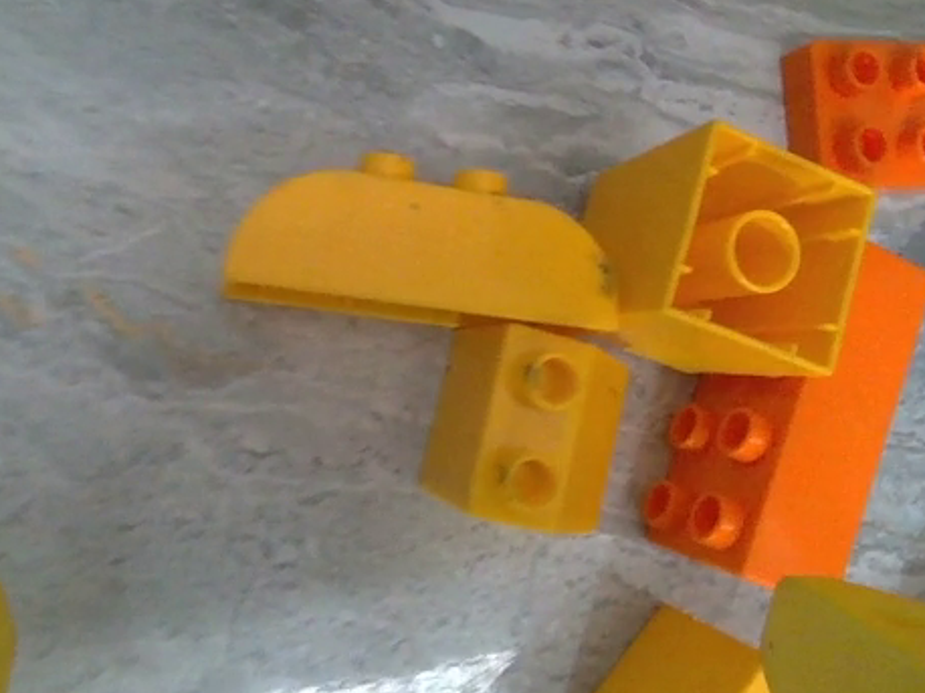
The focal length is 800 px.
the yellow lego at x=732, y=237 sideways distance from gripper (inches; use signs: + is right):
+2
fingers to the yellow lego at x=732, y=237 forward along the gripper's axis (inches):
2
